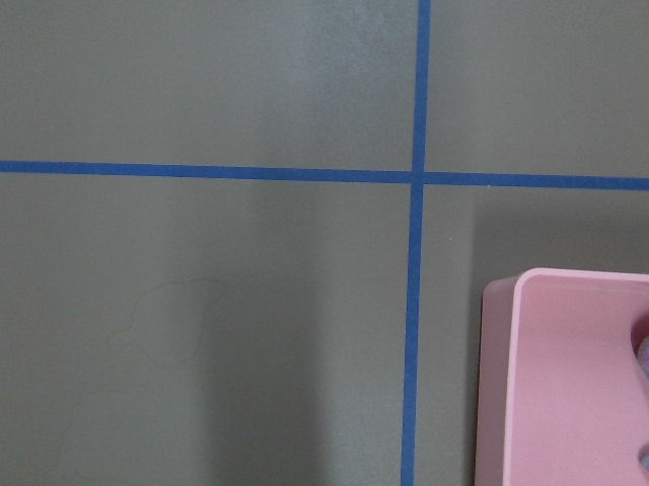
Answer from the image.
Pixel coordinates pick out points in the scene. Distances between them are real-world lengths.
The estimated distance from the spot at pixel (582, 399) to the spot at pixel (244, 124) is 13.6 inches.
The z-distance from the camera to the spot at pixel (585, 19) is 15.0 inches.
The range from the camera to the spot at pixel (602, 69) is 14.8 inches.
The spot at pixel (582, 399) is at a depth of 14.2 inches.
Seen from the camera, the spot at pixel (244, 124) lies at a depth of 15.4 inches.
